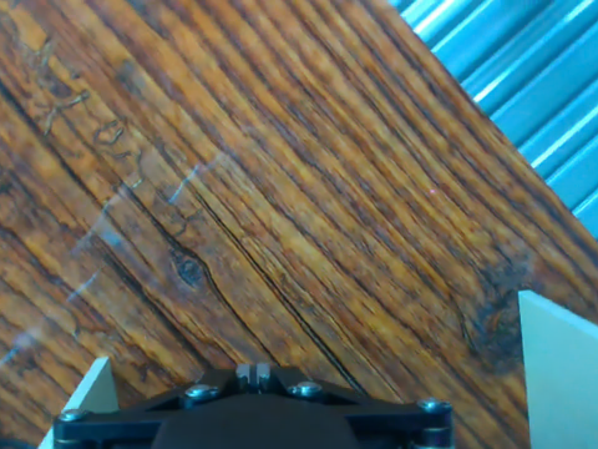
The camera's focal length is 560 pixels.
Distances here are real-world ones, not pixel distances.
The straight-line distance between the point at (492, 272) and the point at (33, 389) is 43.4 cm.
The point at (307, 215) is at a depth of 50.5 cm.
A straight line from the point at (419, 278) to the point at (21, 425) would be 38.9 cm long.
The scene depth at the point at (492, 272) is 52.9 cm.
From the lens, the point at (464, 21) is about 49.3 cm away.
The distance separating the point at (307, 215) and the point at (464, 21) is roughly 21.3 cm.
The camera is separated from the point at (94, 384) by 45.3 cm.
